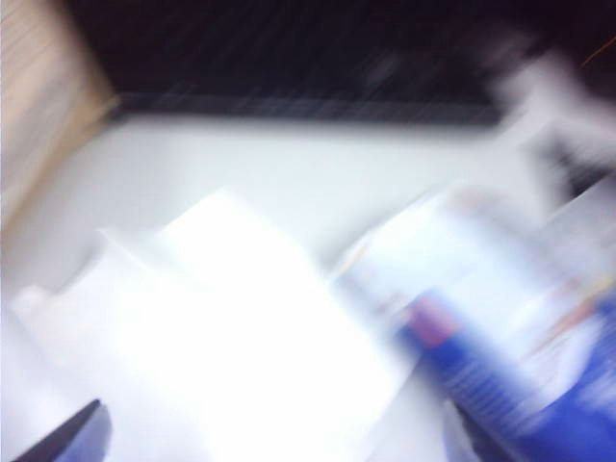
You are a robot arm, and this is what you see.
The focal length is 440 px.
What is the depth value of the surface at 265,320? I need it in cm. 24.3 centimeters
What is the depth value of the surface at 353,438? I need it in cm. 21.6 centimeters
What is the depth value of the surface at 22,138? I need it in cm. 21.7 centimeters
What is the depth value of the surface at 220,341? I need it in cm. 23.1 centimeters
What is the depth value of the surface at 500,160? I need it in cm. 38.8 centimeters
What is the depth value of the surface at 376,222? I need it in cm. 30.8 centimeters
